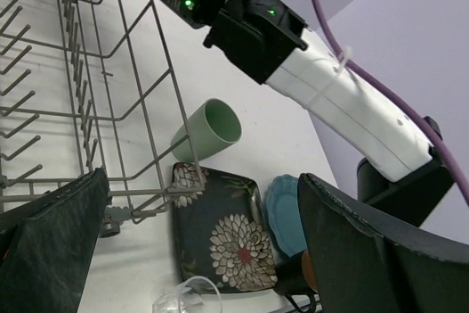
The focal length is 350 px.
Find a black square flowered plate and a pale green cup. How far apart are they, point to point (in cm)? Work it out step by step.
Black square flowered plate: at (222, 245), depth ≈ 54.3 cm
Pale green cup: at (205, 132), depth ≈ 51.3 cm
Offset across the image ≈ 17.8 cm
Depth offset = 54.3 - 51.3 = 3.0 cm
Distance = √(offset across the image² + depth offset²) = √(17.8² + 3.0²) = 18.1 cm
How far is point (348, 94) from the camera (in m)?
0.339
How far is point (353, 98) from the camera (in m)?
0.340
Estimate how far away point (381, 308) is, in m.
0.074
